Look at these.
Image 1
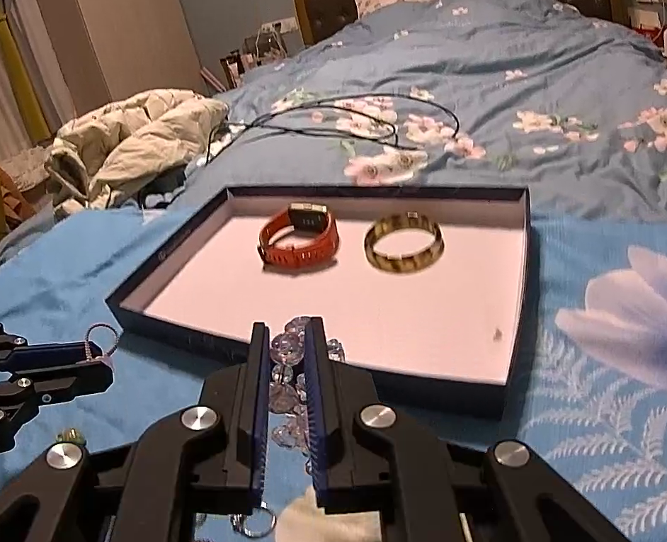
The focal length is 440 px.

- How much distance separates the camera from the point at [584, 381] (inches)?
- 8.2 in.
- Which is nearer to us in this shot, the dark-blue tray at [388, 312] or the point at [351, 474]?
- The point at [351, 474].
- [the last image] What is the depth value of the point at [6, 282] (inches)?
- 17.3 in.
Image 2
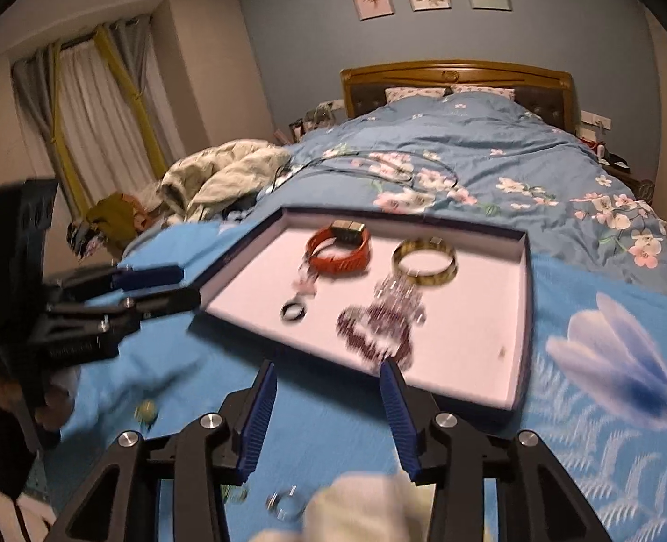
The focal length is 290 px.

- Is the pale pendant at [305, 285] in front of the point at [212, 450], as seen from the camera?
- No.
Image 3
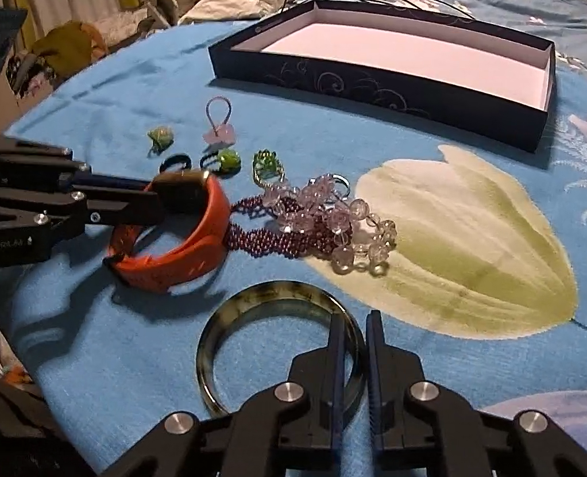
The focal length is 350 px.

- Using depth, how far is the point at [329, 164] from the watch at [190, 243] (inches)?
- 3.8 in.
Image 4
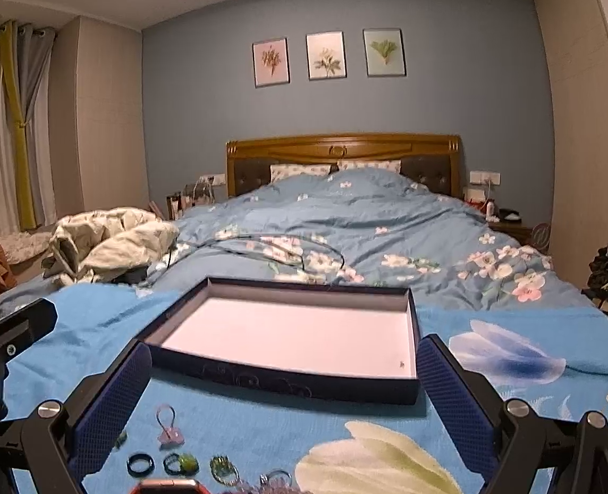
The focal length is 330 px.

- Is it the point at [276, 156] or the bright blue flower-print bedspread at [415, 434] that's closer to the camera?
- The bright blue flower-print bedspread at [415, 434].
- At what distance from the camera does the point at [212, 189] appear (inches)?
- 108.0 in.
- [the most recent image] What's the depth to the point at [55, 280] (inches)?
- 25.2 in.
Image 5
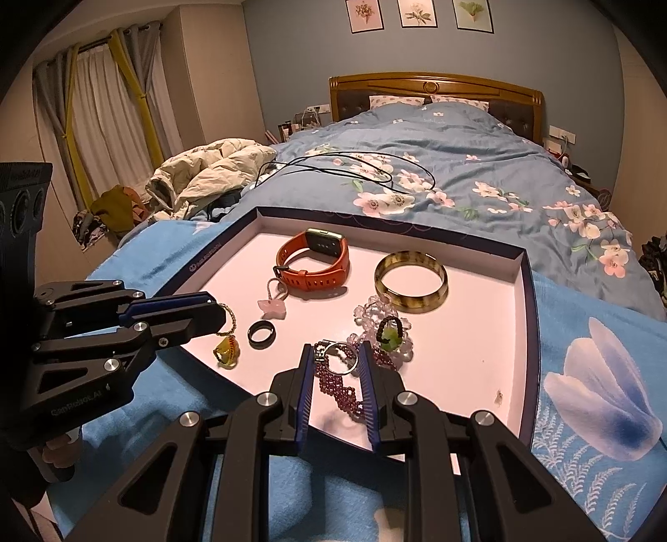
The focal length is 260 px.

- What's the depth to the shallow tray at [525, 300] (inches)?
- 6.1 in.
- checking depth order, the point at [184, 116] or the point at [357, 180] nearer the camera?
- The point at [357, 180].
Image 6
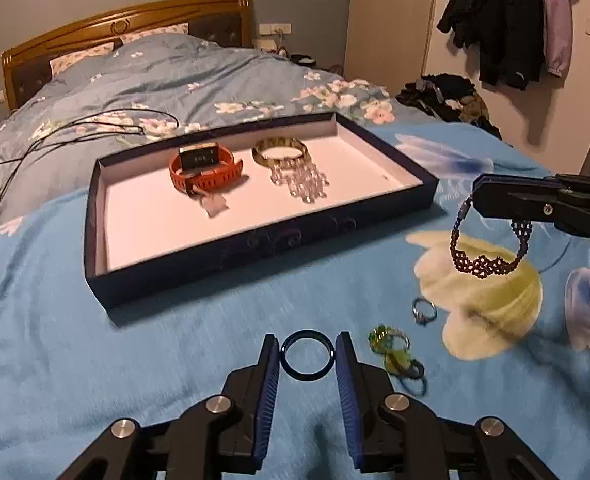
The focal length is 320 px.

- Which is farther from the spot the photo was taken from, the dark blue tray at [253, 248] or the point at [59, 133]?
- The point at [59, 133].
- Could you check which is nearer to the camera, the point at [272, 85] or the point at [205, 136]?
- The point at [205, 136].
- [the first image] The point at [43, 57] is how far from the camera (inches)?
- 80.8 in.
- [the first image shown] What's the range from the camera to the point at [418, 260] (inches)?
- 12.4 in.
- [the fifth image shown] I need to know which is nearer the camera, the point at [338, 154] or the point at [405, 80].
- The point at [338, 154].
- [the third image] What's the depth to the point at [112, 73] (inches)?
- 15.7 in.
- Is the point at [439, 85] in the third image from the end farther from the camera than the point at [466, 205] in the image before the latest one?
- Yes.
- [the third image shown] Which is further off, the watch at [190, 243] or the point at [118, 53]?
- The point at [118, 53].
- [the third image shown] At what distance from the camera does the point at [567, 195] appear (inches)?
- 6.1 in.
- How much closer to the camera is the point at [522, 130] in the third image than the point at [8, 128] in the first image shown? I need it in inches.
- 71.3 in.
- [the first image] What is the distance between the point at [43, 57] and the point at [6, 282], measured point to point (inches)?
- 99.9 in.
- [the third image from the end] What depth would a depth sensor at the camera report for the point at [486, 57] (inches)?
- 74.4 in.
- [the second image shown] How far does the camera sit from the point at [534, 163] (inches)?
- 30.3 in.
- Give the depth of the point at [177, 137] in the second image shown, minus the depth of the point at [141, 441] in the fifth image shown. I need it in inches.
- 84.0 in.
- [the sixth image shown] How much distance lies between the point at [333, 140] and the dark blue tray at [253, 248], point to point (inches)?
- 9.2 in.
